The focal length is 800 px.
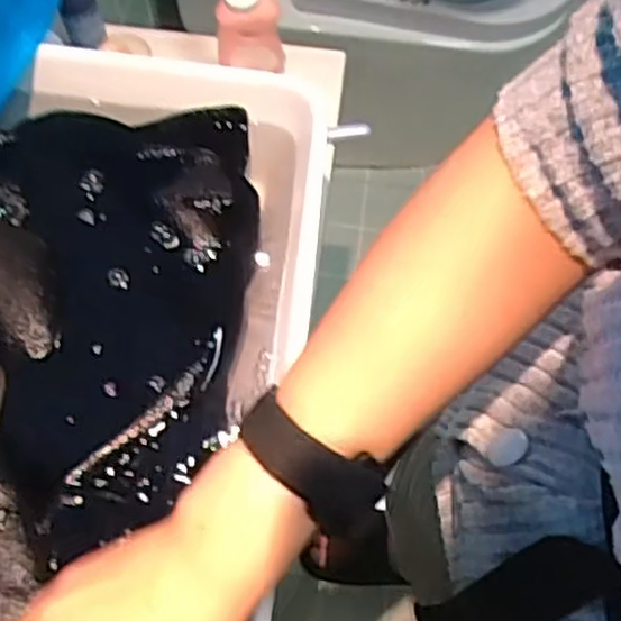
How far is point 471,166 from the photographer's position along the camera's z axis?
313 mm

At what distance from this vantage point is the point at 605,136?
0.268 meters

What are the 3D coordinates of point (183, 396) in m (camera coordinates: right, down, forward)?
(-0.077, 0.052, 0.489)

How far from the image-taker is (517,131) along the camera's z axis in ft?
0.990

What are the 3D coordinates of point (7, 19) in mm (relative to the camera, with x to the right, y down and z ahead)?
(-205, -197, 537)

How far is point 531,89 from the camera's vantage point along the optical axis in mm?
297

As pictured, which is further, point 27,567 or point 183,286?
point 183,286

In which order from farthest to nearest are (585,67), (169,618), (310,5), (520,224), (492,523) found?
(310,5) > (492,523) > (169,618) > (520,224) > (585,67)

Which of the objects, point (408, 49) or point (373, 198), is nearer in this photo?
point (408, 49)

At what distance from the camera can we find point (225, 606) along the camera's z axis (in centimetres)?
33.6

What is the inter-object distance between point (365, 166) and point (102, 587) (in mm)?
1239

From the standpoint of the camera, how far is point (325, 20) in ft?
3.853

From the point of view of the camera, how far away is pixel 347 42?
3.924ft

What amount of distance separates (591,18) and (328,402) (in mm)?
173

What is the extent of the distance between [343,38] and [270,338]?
800 mm

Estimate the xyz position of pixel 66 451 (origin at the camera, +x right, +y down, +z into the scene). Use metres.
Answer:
(-0.140, 0.081, 0.469)

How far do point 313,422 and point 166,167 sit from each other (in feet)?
0.930

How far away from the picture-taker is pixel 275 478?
33.0 centimetres

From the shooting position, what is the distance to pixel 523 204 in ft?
0.999

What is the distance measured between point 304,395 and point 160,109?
312 millimetres

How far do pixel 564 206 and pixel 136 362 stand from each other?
29.1 cm

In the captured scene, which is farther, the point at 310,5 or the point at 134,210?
the point at 310,5

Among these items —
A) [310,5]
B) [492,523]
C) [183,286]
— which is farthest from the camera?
[310,5]
